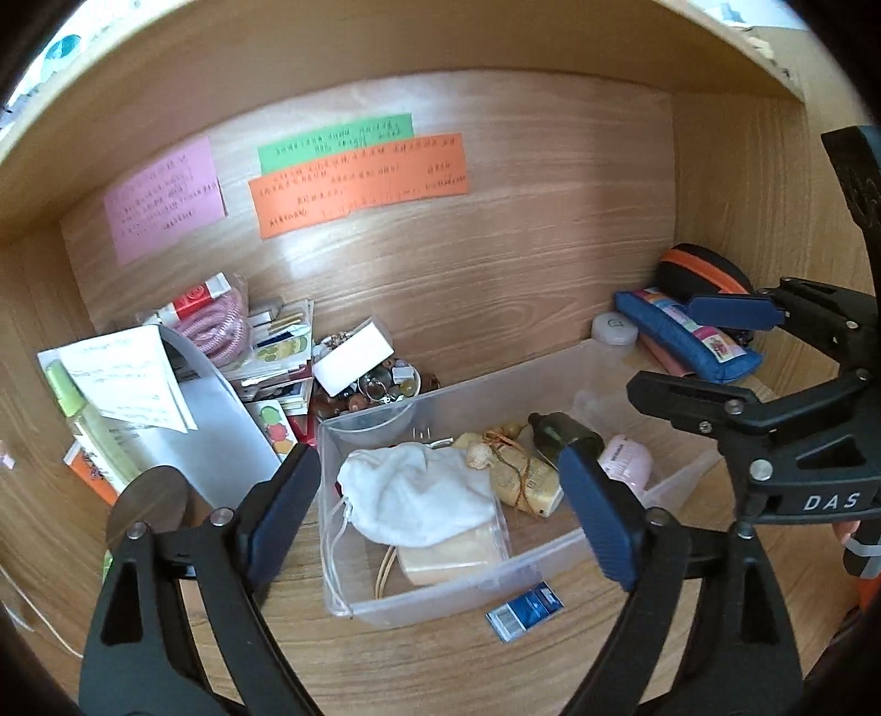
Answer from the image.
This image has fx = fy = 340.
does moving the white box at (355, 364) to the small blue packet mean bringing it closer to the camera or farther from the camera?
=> closer
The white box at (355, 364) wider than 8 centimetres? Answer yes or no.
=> no
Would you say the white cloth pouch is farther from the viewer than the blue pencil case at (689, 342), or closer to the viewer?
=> closer
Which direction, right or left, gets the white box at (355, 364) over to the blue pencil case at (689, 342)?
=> right
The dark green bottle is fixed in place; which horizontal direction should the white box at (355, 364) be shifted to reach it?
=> right
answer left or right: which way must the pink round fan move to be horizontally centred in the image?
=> left
